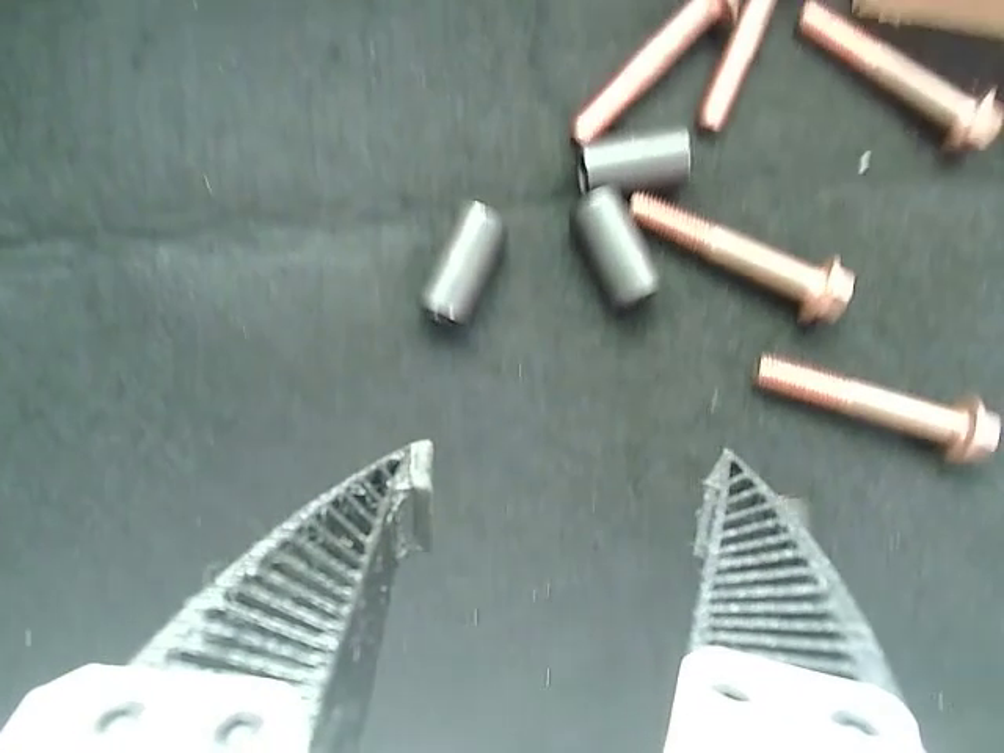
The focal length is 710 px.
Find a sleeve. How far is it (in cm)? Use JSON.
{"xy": [463, 259], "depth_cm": 20.8}
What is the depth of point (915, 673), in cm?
20.8
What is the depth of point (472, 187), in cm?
22.7
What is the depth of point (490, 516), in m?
0.215
